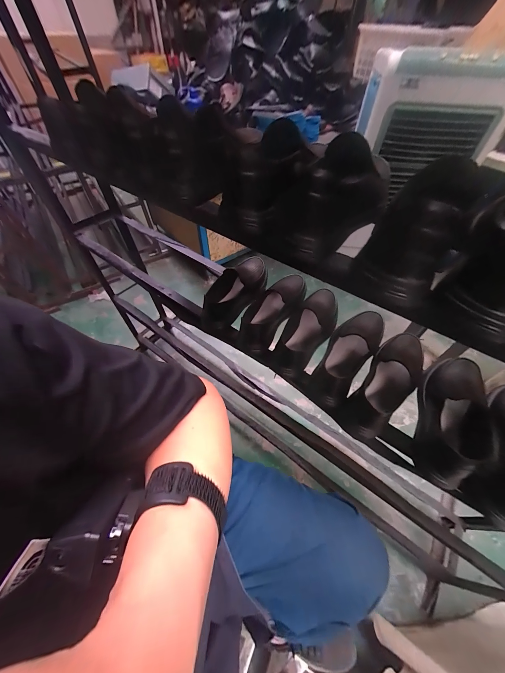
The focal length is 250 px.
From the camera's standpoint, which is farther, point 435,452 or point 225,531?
point 435,452

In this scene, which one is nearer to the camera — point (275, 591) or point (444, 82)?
point (275, 591)

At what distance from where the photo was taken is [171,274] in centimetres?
175.6

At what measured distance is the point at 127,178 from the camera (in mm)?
462

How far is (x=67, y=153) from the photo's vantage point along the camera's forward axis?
1.647 ft

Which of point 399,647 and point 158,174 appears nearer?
point 158,174

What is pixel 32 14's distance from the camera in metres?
0.594

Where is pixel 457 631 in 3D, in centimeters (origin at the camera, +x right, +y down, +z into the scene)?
(58.0, 83.4, 69.6)

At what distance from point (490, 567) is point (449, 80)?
1838 mm

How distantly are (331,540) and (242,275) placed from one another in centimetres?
56.1

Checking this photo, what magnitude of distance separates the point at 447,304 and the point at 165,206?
43.3 cm

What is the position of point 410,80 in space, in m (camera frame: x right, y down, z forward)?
(0.739, -1.197, 1.150)

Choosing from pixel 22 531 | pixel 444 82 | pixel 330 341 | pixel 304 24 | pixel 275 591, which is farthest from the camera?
pixel 304 24

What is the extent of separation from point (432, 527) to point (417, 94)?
176.9 cm

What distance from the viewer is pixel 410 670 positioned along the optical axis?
0.600 metres

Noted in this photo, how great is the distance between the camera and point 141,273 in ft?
2.461

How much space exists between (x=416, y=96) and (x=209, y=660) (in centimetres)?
204.5

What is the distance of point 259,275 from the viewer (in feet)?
2.152

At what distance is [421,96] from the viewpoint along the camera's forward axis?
1195 mm

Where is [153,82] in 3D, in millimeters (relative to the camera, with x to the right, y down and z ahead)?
(-557, -1425, 1378)

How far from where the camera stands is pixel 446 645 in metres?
0.637

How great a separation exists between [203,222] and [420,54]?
151.6 centimetres

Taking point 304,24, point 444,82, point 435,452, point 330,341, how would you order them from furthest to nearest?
point 304,24
point 444,82
point 330,341
point 435,452
